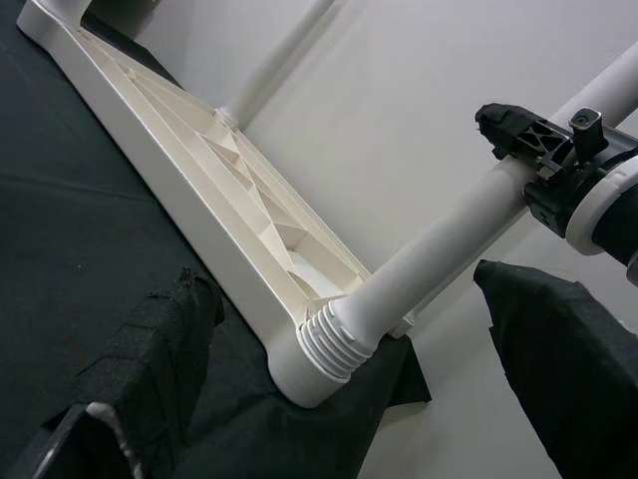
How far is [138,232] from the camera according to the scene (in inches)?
11.72

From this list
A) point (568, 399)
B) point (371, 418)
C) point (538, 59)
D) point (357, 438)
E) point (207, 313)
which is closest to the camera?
point (568, 399)

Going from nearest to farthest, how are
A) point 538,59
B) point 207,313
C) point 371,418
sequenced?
1. point 207,313
2. point 371,418
3. point 538,59

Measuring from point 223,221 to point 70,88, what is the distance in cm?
21.8

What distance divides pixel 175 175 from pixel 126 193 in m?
0.048

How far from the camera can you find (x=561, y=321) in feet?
0.237

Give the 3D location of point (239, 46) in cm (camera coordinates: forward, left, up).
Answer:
(76.3, 15.9, 37.0)

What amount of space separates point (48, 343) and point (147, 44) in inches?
33.25

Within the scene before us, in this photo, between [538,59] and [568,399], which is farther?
[538,59]

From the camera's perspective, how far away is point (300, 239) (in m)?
0.560

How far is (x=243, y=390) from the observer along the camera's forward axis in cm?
25.6

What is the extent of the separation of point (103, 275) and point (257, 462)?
0.137 m

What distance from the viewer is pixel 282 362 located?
11.65 inches

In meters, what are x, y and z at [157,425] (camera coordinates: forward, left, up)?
(0.069, 0.029, -0.032)

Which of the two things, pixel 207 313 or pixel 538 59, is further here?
pixel 538 59

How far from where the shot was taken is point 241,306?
0.329m

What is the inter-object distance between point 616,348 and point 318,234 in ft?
1.808

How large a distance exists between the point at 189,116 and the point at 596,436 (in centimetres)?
65.6

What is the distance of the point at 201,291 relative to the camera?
0.299 feet

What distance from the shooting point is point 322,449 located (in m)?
0.268

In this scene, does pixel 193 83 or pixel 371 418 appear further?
pixel 193 83

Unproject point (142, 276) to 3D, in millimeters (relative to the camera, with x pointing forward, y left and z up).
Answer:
(262, 118, -24)

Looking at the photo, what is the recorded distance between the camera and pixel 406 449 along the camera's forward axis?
64.4 cm
